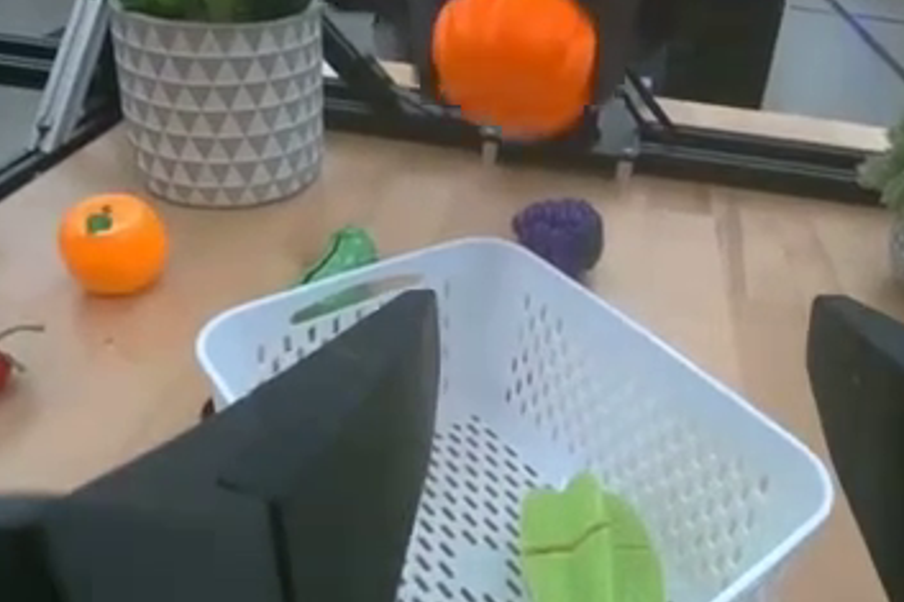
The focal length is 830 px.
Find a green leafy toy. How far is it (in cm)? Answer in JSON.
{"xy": [590, 564], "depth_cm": 28.6}
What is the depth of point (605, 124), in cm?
69.3
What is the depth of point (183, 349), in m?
0.424
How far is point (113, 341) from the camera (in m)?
0.424
